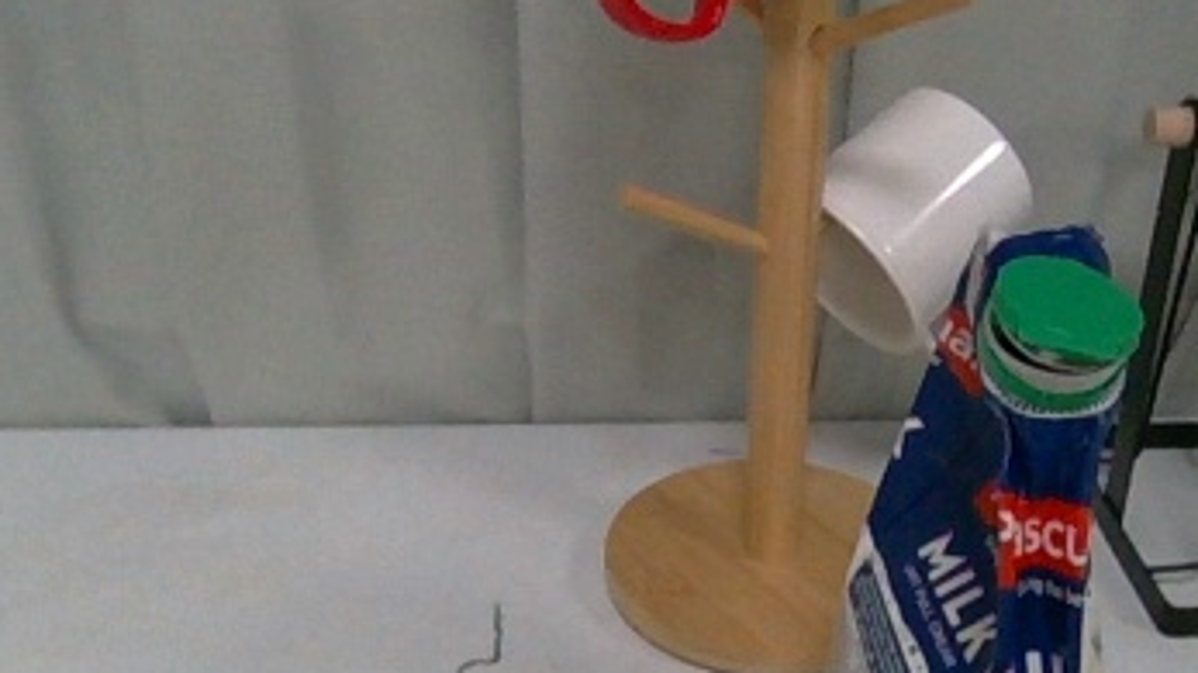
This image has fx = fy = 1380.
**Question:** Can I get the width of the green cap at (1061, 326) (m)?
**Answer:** Approx. 0.028 m.

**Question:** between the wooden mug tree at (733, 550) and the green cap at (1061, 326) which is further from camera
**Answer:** The wooden mug tree.

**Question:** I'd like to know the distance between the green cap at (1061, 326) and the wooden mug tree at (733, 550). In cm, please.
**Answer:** Approx. 26.2 cm.

